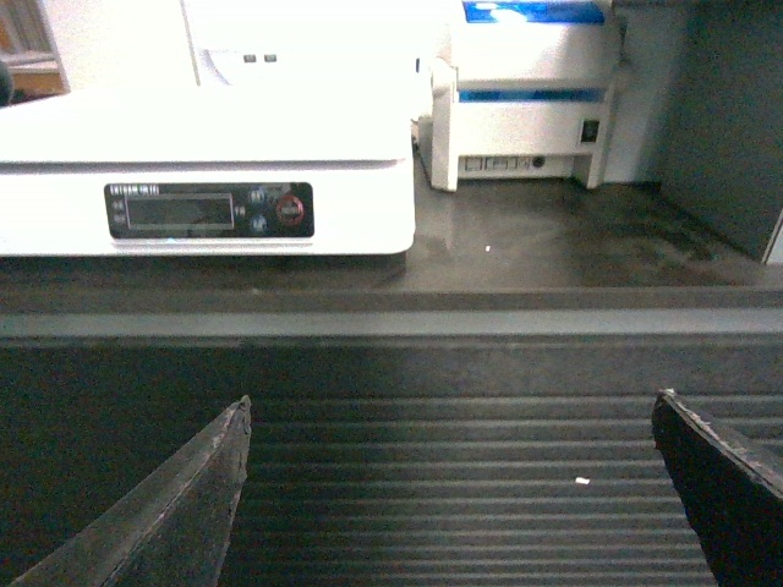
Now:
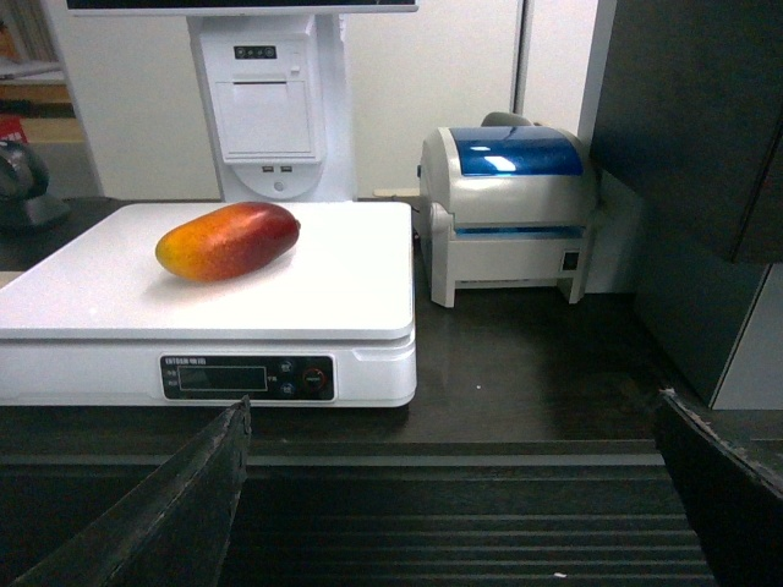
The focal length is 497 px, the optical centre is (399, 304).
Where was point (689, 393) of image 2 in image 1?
[736, 252]
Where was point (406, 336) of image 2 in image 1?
[400, 160]
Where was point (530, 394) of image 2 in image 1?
[548, 254]
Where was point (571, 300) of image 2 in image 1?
[590, 183]
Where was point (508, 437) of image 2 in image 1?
[525, 288]
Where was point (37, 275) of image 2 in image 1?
out of view
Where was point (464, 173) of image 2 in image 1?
[468, 22]
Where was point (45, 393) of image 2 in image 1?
out of view
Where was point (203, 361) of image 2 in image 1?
[156, 189]
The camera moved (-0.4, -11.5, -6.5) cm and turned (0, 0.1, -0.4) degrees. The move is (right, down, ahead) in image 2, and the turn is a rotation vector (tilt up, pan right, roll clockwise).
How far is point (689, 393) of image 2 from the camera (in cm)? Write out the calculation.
In image 1: (736, 252)
Lens distortion: small
With the camera's turn undone = (736, 252) rotated by (0, -0.1, 0.4) degrees = (735, 254)
Shift in y = 254 − 393 = -139 px
Pixels from centre = 254 − 304 = -50 px
Depth = (focal length × move down − pixels from centre × move ahead) / shift = (497 × (-11.5) − (-50) × (-6.5)) / (-139) = (-5715.5 − 325) / (-139) = -6040.5 / (-139) = 43.5 cm
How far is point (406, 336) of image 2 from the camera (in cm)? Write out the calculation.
In image 1: (400, 160)
Lens distortion: small
With the camera's turn undone = (400, 160) rotated by (0, -0.1, 0.4) degrees = (400, 160)
Shift in y = 160 − 336 = -176 px
Pixels from centre = 160 − 304 = -144 px
Depth = (focal length × move down − pixels from centre × move ahead) / shift = (497 × (-11.5) − (-144) × (-6.5)) / (-176) = (-5715.5 − 936) / (-176) = -6651.5 / (-176) = 37.8 cm
